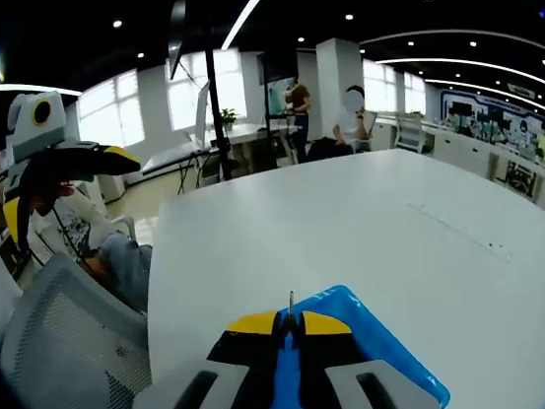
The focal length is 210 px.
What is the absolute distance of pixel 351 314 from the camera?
17.7cm

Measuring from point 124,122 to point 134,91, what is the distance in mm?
644

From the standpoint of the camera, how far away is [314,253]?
32.4 cm

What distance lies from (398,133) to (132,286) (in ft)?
10.343

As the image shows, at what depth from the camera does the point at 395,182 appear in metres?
0.553

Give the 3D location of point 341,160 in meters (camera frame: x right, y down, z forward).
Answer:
(0.278, -0.182, 0.804)

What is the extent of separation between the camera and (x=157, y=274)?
0.311 metres

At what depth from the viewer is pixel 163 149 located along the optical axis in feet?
11.874

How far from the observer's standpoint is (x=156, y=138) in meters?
3.490

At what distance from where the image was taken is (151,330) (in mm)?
208

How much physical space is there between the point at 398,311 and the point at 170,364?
0.925 feet

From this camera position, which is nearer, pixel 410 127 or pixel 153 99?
pixel 410 127

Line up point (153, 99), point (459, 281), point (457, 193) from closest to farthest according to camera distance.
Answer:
point (459, 281) < point (457, 193) < point (153, 99)

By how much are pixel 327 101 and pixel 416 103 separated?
3919 mm

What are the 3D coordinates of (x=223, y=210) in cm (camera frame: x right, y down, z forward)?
(-12.1, 1.4, 50.4)

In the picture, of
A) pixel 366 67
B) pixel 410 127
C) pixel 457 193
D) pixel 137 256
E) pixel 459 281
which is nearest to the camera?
pixel 459 281

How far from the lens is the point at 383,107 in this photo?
459.1cm

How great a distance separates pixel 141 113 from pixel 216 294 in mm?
4274

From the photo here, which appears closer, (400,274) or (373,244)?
(400,274)

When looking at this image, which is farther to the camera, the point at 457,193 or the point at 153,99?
the point at 153,99

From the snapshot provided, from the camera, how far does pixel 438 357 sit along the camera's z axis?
4.84 inches

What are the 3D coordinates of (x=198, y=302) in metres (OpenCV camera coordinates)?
(-0.105, 0.134, 0.256)

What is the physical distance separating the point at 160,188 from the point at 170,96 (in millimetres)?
1811
